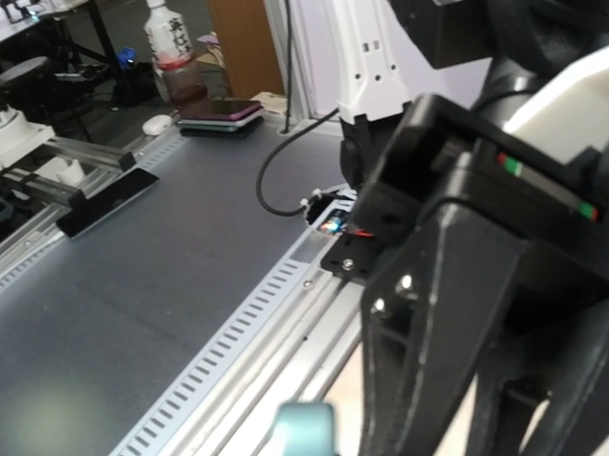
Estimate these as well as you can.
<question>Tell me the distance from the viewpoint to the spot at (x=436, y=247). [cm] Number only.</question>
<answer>10.7</answer>
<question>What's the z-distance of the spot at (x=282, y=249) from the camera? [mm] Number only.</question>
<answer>563</answer>
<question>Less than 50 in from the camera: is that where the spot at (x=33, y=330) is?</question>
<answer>yes</answer>
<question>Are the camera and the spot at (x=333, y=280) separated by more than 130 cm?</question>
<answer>no</answer>
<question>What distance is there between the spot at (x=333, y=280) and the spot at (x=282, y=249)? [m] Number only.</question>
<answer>0.082</answer>
